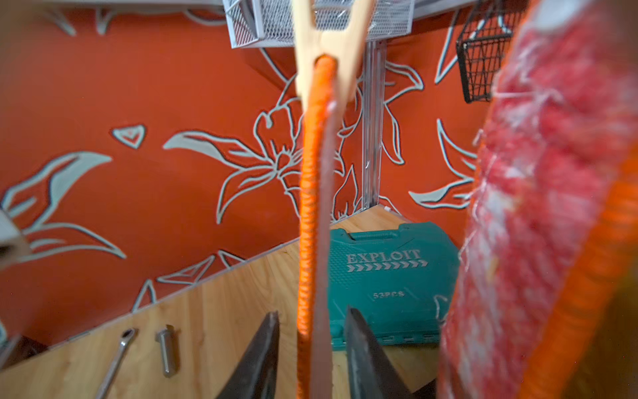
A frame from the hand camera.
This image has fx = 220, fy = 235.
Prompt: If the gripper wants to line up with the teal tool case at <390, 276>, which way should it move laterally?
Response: Right.

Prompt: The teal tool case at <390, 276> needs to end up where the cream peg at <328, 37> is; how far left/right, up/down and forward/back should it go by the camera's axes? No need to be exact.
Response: Left 107 mm, up 152 mm, back 252 mm.

